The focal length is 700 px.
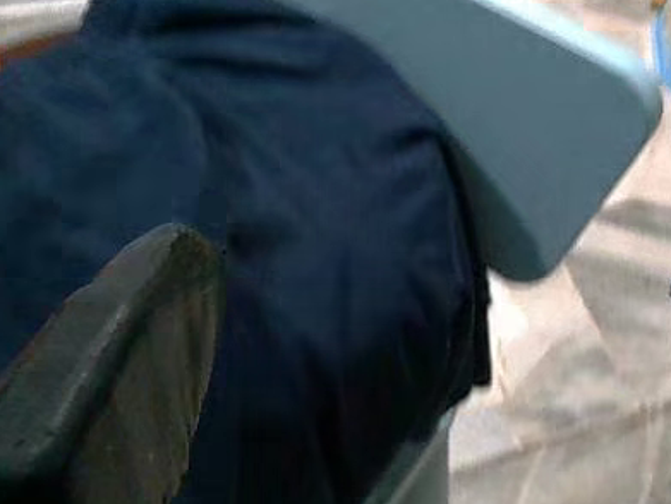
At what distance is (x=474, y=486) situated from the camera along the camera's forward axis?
88.5 cm

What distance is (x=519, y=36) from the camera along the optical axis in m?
0.415

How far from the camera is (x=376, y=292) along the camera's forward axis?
33.2cm

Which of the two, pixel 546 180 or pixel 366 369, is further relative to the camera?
pixel 546 180

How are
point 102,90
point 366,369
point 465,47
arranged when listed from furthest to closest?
1. point 465,47
2. point 102,90
3. point 366,369

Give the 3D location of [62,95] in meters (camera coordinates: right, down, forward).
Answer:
(-0.142, -0.082, 0.371)

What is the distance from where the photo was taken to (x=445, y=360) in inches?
13.92

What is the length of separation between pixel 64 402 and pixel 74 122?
31.7 cm

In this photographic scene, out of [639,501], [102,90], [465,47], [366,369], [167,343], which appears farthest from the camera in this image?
[639,501]

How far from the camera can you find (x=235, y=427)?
285 millimetres

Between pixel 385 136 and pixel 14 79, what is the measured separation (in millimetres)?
208

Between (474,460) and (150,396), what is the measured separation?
0.897 m

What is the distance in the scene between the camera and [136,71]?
1.272ft

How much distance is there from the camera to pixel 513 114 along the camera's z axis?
44.0 centimetres

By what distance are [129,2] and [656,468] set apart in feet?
2.808

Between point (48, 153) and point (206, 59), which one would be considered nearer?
point (48, 153)

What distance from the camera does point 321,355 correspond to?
1.013 ft

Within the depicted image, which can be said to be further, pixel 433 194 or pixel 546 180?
pixel 546 180

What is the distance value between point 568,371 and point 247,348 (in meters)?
0.809

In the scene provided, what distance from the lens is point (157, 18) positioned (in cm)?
45.2

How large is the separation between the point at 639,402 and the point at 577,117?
69.1 cm

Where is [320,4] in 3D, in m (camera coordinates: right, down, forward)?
(-0.010, -0.177, 0.491)

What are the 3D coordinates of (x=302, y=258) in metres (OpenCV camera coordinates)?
(-0.015, 0.003, 0.330)
